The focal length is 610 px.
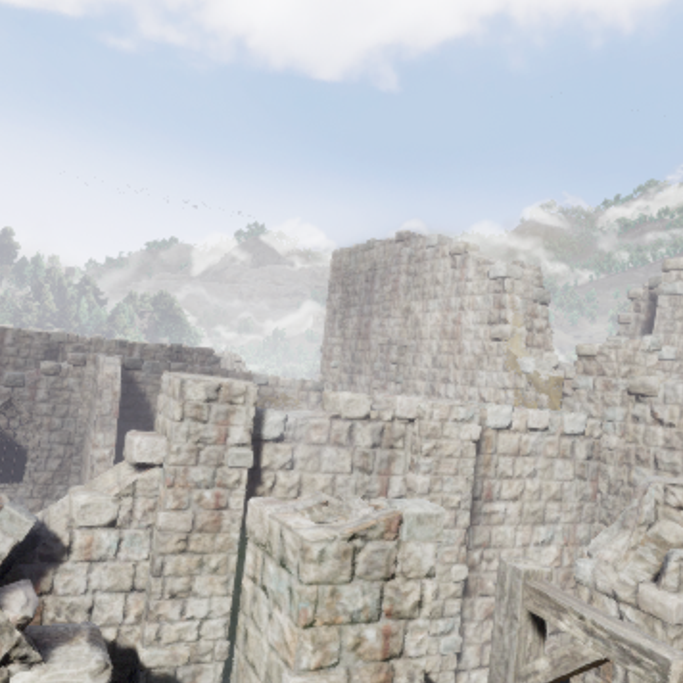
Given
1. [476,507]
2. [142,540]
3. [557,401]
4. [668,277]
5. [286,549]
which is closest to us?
[286,549]

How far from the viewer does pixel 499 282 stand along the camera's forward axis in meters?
18.5

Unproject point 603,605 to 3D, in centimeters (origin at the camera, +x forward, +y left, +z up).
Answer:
(775, -327, -329)

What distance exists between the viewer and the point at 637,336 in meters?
24.8

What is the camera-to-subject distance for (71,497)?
9205 mm

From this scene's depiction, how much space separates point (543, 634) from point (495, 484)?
8.22 meters

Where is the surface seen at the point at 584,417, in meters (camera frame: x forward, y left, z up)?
(13.91, -5.47, -1.71)

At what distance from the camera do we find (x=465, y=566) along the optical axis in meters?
11.9

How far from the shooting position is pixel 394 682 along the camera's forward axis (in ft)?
17.3

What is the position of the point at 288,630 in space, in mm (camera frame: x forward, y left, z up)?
(4974, 421, -2317)

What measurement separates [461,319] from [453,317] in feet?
1.34

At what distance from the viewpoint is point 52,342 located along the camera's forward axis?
2523 centimetres

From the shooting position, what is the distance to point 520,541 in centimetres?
1308

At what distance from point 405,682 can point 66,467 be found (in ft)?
64.6

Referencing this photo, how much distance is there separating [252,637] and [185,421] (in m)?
4.37

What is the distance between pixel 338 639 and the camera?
16.4 feet

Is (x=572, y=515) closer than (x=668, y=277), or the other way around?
(x=572, y=515)

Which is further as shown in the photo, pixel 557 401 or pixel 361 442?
pixel 557 401

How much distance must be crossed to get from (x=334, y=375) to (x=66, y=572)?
60.2ft

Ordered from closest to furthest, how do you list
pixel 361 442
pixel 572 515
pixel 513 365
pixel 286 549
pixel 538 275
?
pixel 286 549, pixel 361 442, pixel 572 515, pixel 513 365, pixel 538 275

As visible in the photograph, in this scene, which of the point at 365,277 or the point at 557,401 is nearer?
the point at 557,401

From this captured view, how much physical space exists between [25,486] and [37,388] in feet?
11.3

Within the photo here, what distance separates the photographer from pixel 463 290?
1999 centimetres
